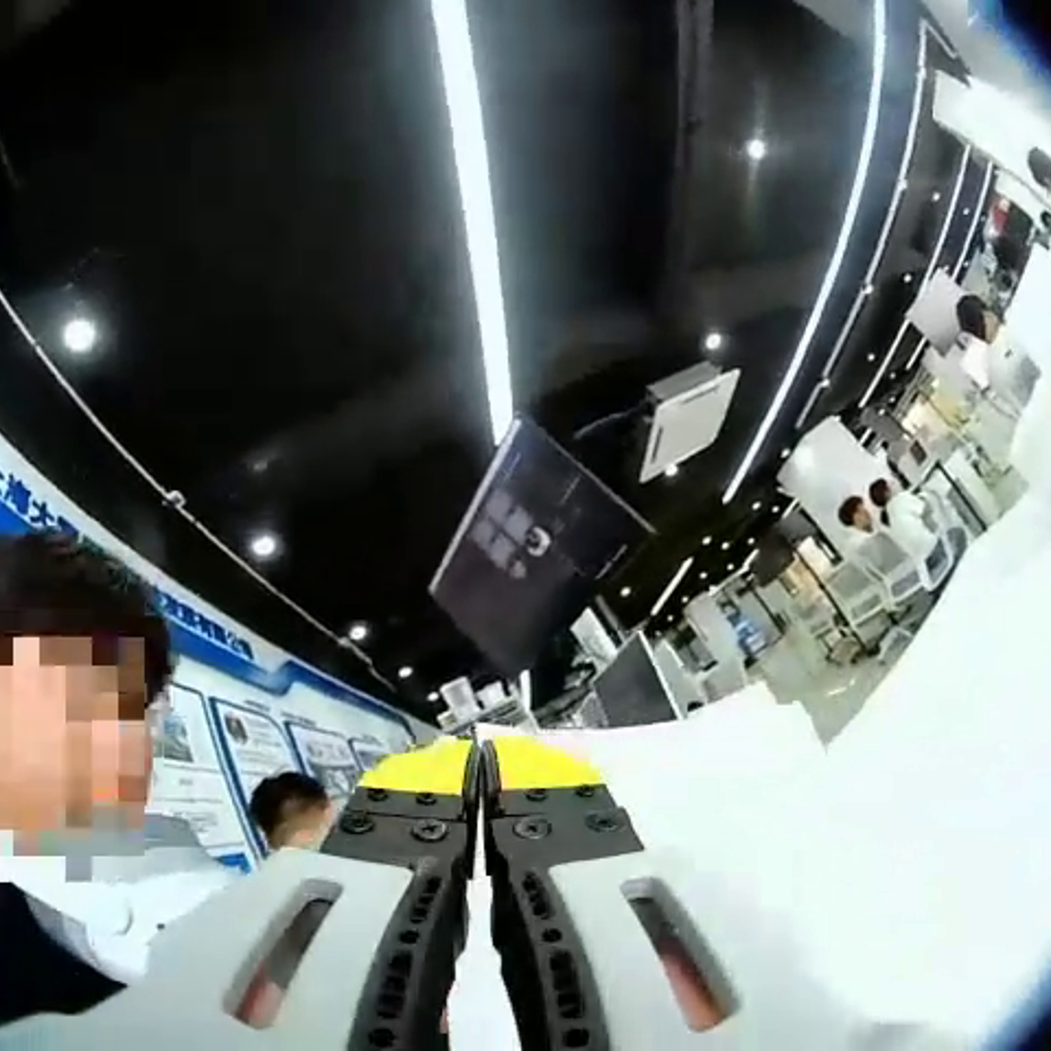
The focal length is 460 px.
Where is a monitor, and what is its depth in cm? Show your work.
Location: (544, 530)
Edge pixels: (469, 506), (585, 607)
Size in the image = sqrt((585 - 469)^2 + (607 - 506)^2) = 154 px
Real size ≈ 35.0 cm
Distance = focal length * real size / size in the image = 460 * 35.0 / 154 = 104.5 cm
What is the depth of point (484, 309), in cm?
181.0
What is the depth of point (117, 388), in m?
1.54
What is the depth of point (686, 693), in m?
3.51
